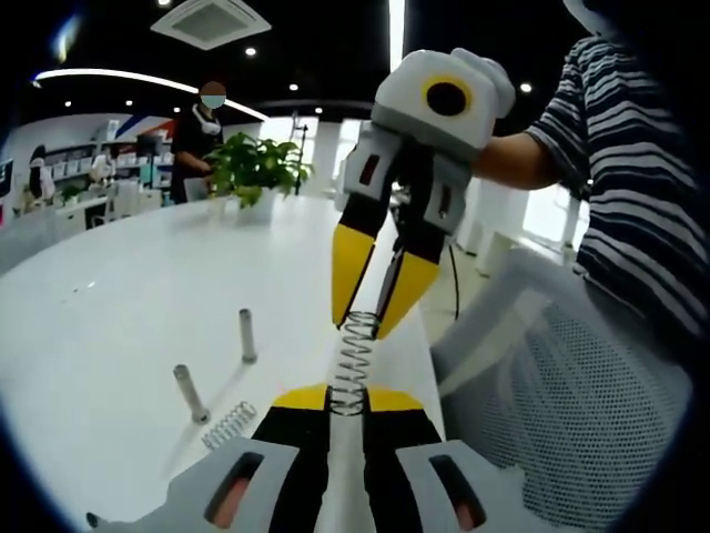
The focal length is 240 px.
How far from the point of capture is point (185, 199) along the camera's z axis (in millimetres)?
1134

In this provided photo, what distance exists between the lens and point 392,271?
0.397 feet

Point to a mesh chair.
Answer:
[577,412]

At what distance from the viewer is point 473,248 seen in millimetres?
4156

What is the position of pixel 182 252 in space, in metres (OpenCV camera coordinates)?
(-0.383, -0.051, 0.431)

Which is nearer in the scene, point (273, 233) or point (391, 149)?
point (391, 149)

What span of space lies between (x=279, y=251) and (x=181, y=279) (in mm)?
242

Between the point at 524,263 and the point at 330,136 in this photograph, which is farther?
the point at 330,136

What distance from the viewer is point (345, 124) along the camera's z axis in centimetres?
426.0

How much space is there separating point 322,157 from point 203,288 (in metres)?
4.770

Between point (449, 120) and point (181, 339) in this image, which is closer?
point (449, 120)

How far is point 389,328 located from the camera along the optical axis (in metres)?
0.111

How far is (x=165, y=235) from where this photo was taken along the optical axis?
522 millimetres

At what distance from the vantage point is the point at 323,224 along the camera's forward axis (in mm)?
888

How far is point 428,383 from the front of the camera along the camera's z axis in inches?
8.66

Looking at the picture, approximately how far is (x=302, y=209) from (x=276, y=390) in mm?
1130

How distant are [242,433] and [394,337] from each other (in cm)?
21.3

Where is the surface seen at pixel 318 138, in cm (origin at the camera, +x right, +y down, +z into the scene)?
(-67.3, -279.1, 419.1)
